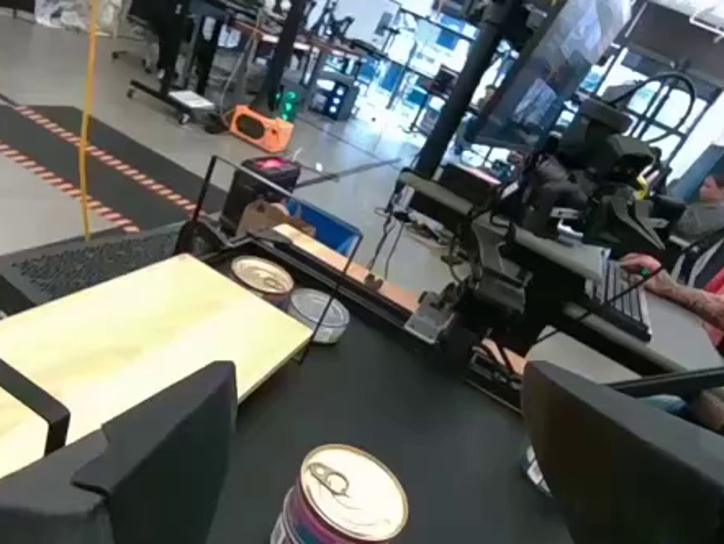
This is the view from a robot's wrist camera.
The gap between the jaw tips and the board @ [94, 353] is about 41.2 centimeters.
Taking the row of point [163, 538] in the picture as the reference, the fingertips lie above it.
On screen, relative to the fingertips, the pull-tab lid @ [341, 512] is lower.
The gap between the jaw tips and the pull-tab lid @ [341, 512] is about 29.3 centimeters.
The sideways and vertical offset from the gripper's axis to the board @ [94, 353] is 21.4 centimeters to the left and 14.6 centimeters down.
